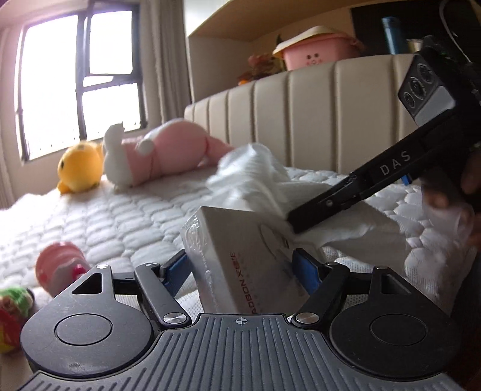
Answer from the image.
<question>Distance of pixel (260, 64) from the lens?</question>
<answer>111.9 cm</answer>
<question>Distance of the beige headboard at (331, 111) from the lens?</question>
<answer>57.2 cm</answer>
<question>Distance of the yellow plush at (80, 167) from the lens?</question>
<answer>72.2 cm</answer>
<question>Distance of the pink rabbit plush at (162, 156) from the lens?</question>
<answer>72.1 cm</answer>
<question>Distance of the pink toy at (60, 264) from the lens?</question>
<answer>17.5 cm</answer>
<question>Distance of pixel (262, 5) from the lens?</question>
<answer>90.8 cm</answer>
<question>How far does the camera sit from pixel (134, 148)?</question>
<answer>64.9 cm</answer>
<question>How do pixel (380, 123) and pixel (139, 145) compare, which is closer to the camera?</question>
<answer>pixel (380, 123)</answer>
